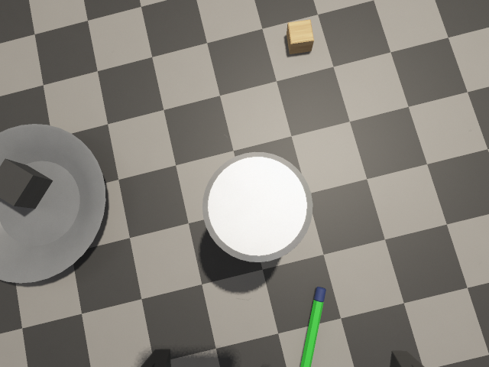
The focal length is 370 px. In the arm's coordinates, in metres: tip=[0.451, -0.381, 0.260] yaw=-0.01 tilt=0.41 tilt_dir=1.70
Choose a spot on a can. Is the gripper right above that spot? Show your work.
Can: pixel (257, 206)
Going straight down, the gripper lands at: (269, 272)
Gap right in the picture ≈ -0.007 m
Gap up in the picture ≈ 0.049 m
Picture right, in the arm's axes = (cos(yaw), sin(yaw)) = (cos(-0.01), sin(-0.01)) = (1.000, -0.010)
Picture up, in the arm's axes = (-sin(yaw), cos(yaw)) = (0.010, 1.000)
Move = gap right * picture right + gap up * picture up = -0.007 * (1.000, -0.010) + 0.049 * (0.010, 1.000) = (-0.007, 0.049) m
Target = tip + move = (0.451, -0.381) + (-0.007, 0.049) = (0.444, -0.332) m
Length of the move = sqrt((-0.007)^2 + 0.049^2) = 0.049 m
Lined up (within 0.02 m)? 0.049 >= 0.02, so no
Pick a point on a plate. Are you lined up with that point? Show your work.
Plate: pixel (59, 210)
Going straight down, the gripper lands at: (269, 272)
Gap right in the picture ≈ -0.195 m
Gap up in the picture ≈ 0.054 m
Picture right, in the arm's axes = (cos(yaw), sin(yaw)) = (cos(-0.01), sin(-0.01)) = (1.000, -0.010)
Picture up, in the arm's axes = (-sin(yaw), cos(yaw)) = (0.010, 1.000)
Move = gap right * picture right + gap up * picture up = -0.195 * (1.000, -0.010) + 0.054 * (0.010, 1.000) = (-0.194, 0.056) m
Target = tip + move = (0.451, -0.381) + (-0.194, 0.056) = (0.257, -0.325) m
Length of the move = sqrt((-0.194)^2 + 0.056^2) = 0.202 m
Lined up (within 0.02 m)? 0.202 >= 0.02, so no
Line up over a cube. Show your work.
Cube: pixel (22, 184)
Going straight down, the gripper lands at: (269, 272)
Gap right in the picture ≈ -0.212 m
Gap up in the picture ≈ 0.075 m
Picture right, in the arm's axes = (cos(yaw), sin(yaw)) = (cos(-0.01), sin(-0.01)) = (1.000, -0.010)
Picture up, in the arm's axes = (-sin(yaw), cos(yaw)) = (0.010, 1.000)
Move = gap right * picture right + gap up * picture up = -0.212 * (1.000, -0.010) + 0.075 * (0.010, 1.000) = (-0.211, 0.077) m
Target = tip + move = (0.451, -0.381) + (-0.211, 0.077) = (0.240, -0.304) m
Length of the move = sqrt((-0.211)^2 + 0.077^2) = 0.225 m
Lined up to begin with (within 0.02 m)? 0.225 >= 0.02, so no
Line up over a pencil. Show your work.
Pencil: pixel (313, 327)
Going straight down, the gripper lands at: (269, 272)
Gap right in the picture ≈ 0.037 m
Gap up in the picture ≈ -0.044 m
Picture right, in the arm's axes = (cos(yaw), sin(yaw)) = (cos(-0.01), sin(-0.01)) = (1.000, -0.010)
Picture up, in the arm's axes = (-sin(yaw), cos(yaw)) = (0.010, 1.000)
Move = gap right * picture right + gap up * picture up = 0.037 * (1.000, -0.010) + (-0.044) * (0.010, 1.000) = (0.037, -0.044) m
Target = tip + move = (0.451, -0.381) + (0.037, -0.044) = (0.488, -0.425) m
Length of the move = sqrt(0.037^2 + (-0.044)^2) = 0.057 m
Lined up to begin with (within 0.02 m)? 0.057 >= 0.02, so no
